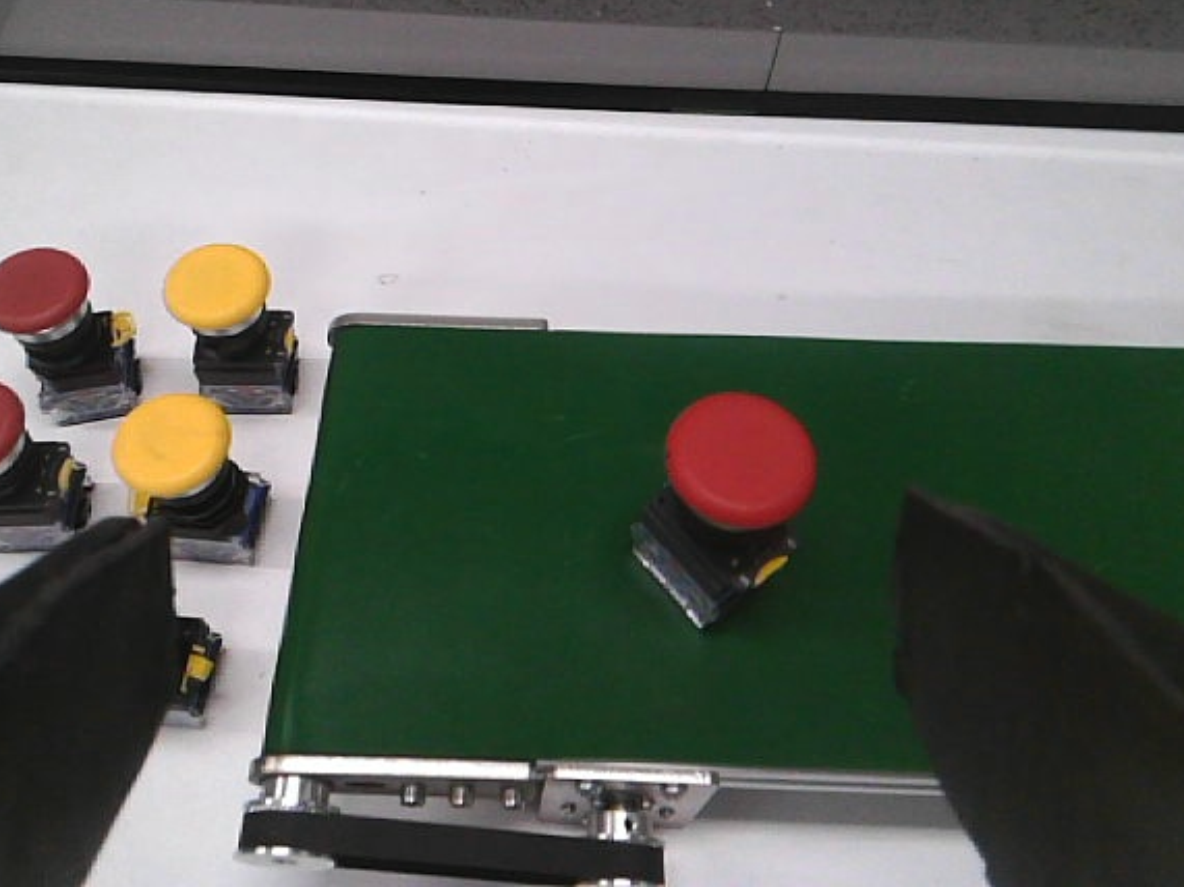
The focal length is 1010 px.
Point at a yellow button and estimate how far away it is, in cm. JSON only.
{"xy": [168, 450], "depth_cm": 33.2}
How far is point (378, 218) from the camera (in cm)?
48.9
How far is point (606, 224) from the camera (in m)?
0.487
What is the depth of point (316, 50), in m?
0.519
